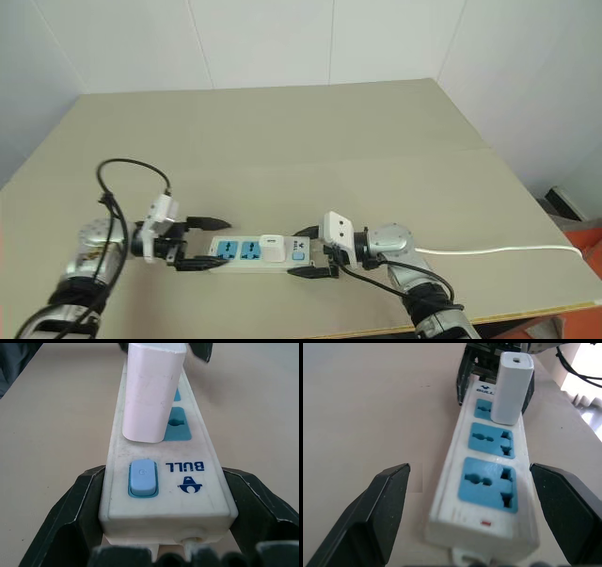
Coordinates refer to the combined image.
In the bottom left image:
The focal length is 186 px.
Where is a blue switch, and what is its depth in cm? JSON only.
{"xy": [141, 477], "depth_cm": 8.0}
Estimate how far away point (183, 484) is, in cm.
8.2
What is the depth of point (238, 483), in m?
0.08
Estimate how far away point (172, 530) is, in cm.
7.6
